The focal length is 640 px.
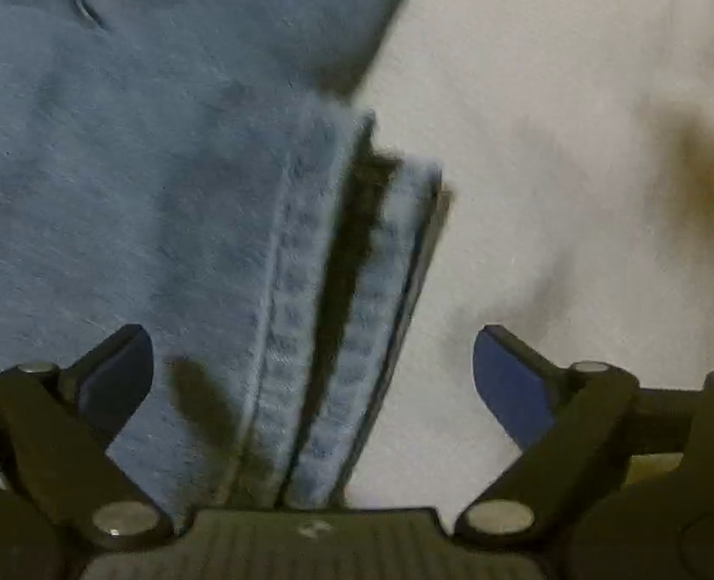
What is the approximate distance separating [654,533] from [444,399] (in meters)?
0.131

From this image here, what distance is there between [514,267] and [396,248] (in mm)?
40

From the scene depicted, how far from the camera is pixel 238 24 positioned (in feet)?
0.666

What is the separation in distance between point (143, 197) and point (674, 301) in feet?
0.560

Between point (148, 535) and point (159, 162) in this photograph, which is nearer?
point (148, 535)

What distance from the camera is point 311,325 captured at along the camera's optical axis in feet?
0.594

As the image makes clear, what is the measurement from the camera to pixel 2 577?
0.053m

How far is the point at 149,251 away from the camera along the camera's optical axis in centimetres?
19.2

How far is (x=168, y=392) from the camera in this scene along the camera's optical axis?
185 mm

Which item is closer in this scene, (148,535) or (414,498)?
(148,535)

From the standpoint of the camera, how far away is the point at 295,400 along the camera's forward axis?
0.181 m

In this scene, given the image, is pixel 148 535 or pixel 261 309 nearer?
pixel 148 535

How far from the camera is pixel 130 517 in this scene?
0.067 metres

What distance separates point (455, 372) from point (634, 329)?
0.187 ft

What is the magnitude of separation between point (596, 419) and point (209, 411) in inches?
4.88

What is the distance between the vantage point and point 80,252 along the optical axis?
0.196 meters

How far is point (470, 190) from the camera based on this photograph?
0.659ft

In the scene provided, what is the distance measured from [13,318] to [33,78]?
0.276 ft

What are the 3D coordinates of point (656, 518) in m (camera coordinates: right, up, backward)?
(0.034, -0.027, -0.064)

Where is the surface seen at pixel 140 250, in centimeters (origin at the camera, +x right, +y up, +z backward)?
(-6.7, 1.1, -19.3)

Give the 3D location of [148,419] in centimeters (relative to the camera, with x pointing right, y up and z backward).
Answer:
(-6.1, -4.0, -18.5)
